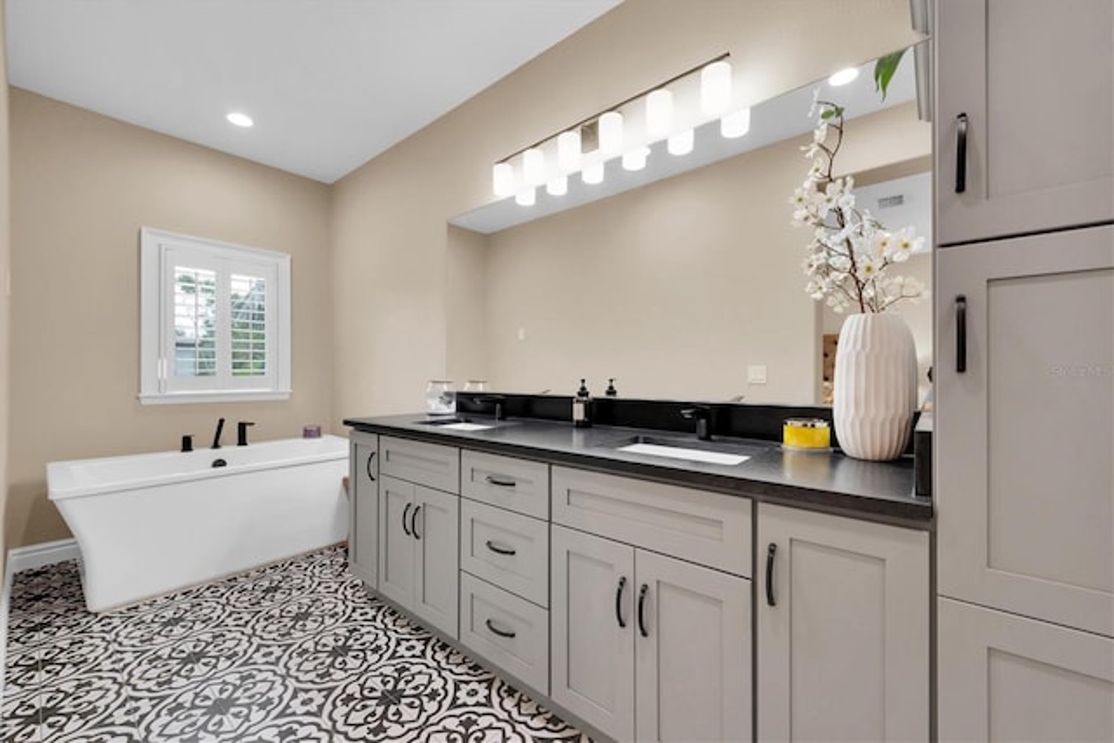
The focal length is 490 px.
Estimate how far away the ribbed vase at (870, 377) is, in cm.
131.7
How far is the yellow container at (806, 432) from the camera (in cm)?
154.7
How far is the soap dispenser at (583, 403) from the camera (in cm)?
221.1
